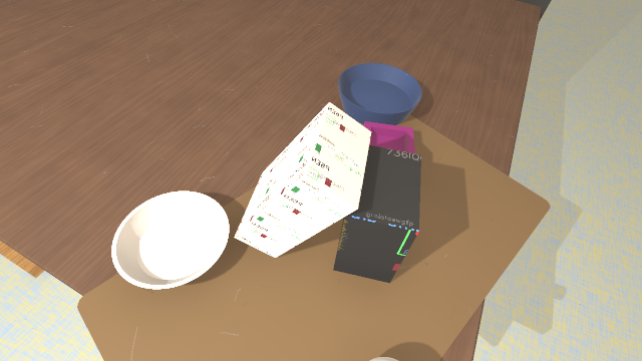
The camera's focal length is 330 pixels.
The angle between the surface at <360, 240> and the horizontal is 90°.
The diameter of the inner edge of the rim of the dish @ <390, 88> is 11.1 cm.
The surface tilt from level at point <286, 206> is 90°.
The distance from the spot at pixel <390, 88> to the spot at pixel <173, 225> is 34.2 cm.
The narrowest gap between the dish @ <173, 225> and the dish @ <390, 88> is 20.7 cm.
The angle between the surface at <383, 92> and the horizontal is 0°.
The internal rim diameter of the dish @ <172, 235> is 9.2 cm.
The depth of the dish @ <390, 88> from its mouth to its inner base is 2.3 cm.
